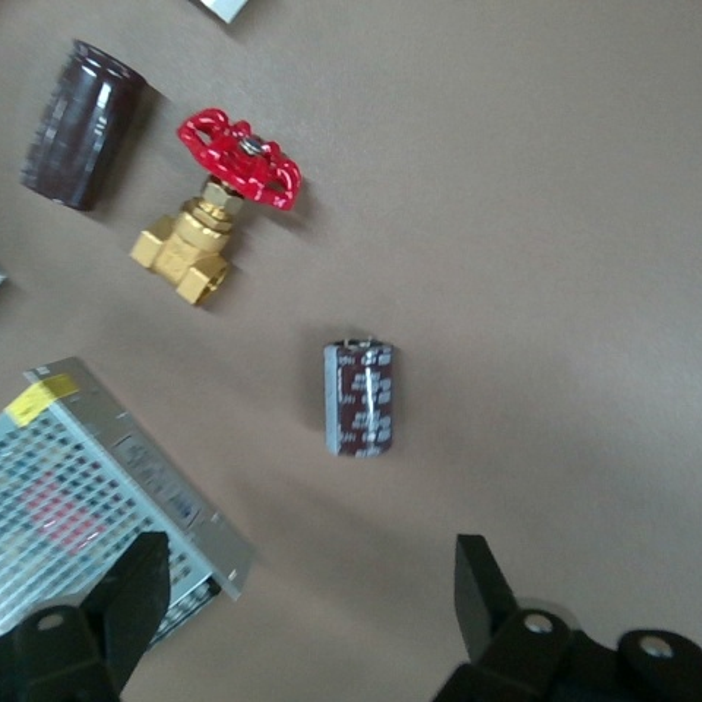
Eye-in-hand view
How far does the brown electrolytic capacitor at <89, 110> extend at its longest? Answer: 2.4 inches
